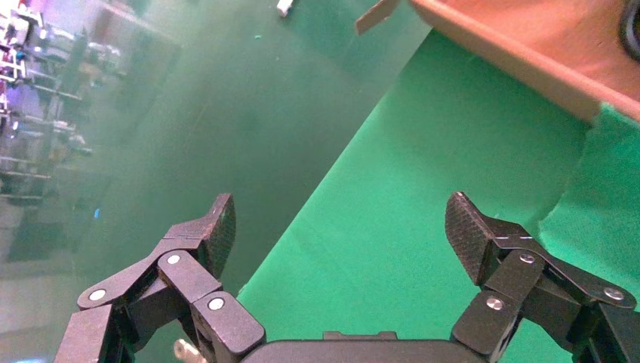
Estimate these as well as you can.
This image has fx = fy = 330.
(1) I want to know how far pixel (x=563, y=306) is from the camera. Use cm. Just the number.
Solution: 9.6
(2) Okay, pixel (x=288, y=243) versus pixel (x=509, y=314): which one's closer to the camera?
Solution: pixel (x=509, y=314)
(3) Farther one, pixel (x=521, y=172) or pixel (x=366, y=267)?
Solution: pixel (x=366, y=267)
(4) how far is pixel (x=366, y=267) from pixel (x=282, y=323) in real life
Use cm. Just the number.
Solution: 12.5
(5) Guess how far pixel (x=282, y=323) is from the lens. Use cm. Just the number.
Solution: 36.0
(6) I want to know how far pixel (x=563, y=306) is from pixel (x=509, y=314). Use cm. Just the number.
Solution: 3.0
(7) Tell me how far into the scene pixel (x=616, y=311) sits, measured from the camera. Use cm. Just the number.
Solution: 8.4
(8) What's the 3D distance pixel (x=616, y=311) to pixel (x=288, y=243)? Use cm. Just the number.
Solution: 30.6
